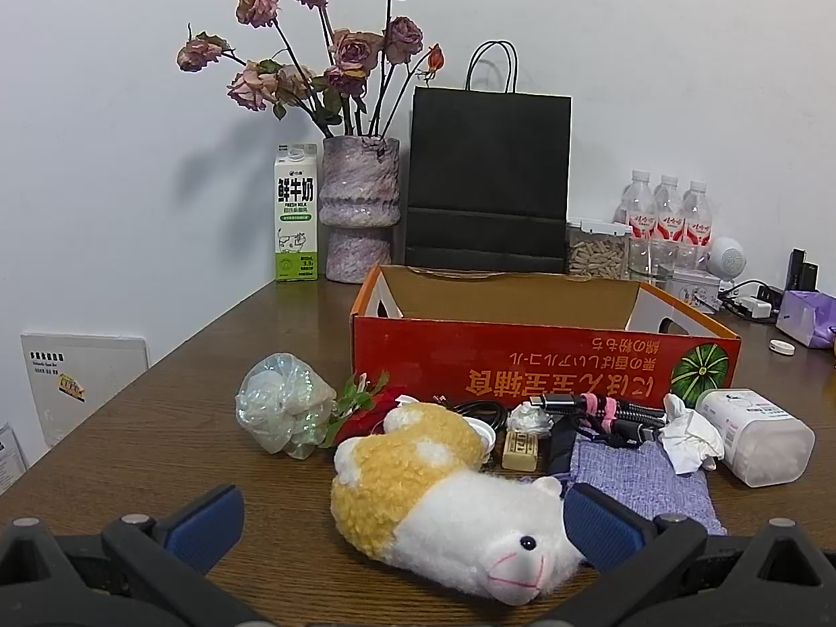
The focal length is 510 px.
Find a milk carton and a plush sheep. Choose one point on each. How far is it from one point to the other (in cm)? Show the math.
Milk carton: pixel (296, 213), depth ≈ 79.8 cm
Plush sheep: pixel (443, 510), depth ≈ 20.0 cm
Gap in the image plane ≈ 36.6 cm
Depth gap = 79.8 - 20.0 = 59.8 cm
Straight-line distance = sqrt(gap in the image plane^2 + depth gap^2) = sqrt(36.6^2 + 59.8^2) = 70.1 cm
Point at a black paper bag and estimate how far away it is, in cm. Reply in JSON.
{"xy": [487, 176], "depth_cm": 74.3}
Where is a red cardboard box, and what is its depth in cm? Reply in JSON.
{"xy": [544, 358], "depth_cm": 36.5}
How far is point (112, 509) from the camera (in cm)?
25.1
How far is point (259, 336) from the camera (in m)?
0.546
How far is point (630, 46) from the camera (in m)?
0.723
